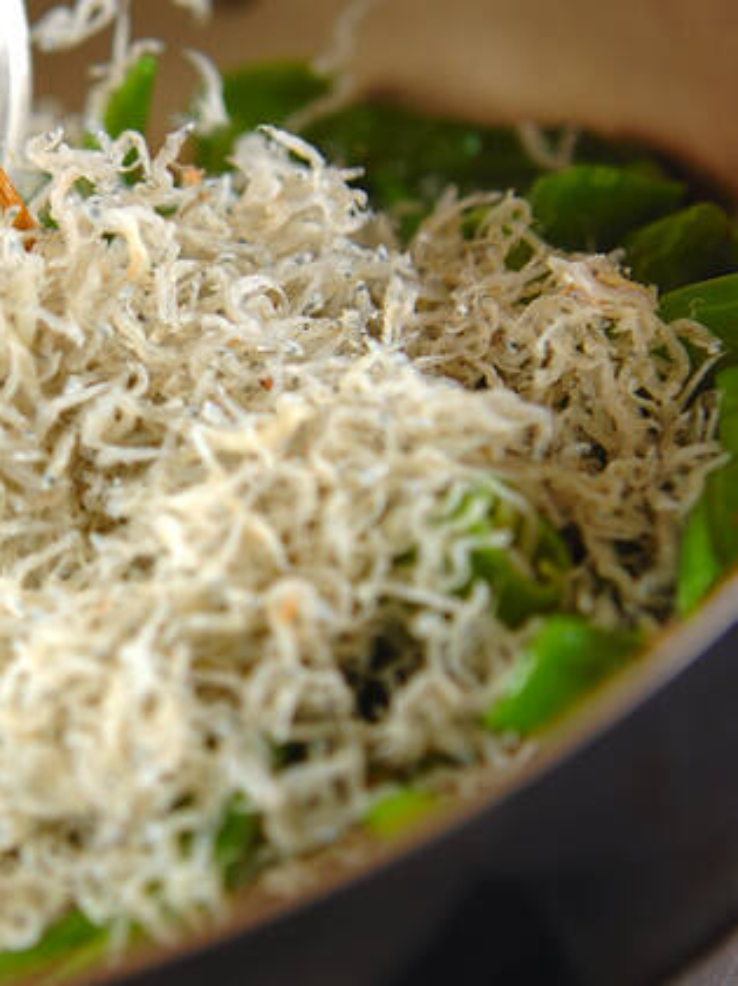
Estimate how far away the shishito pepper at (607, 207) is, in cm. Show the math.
Endpoints: (527, 201), (686, 201)
True span ≈ 2.5 cm
Span in pixels = 686 - 527 = 159 px
Focal length ≈ 4830 px
Distance from the camera = focal length * true span / span in pixels = 4830 * 2.5 / 159 = 75.9 cm
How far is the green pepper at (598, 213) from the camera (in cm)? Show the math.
Endpoints: (527, 201), (685, 201)
True span ≈ 2.5 cm
Span in pixels = 685 - 527 = 158 px
Distance from the camera = focal length * true span / span in pixels = 4830 * 2.5 / 158 = 76.4 cm
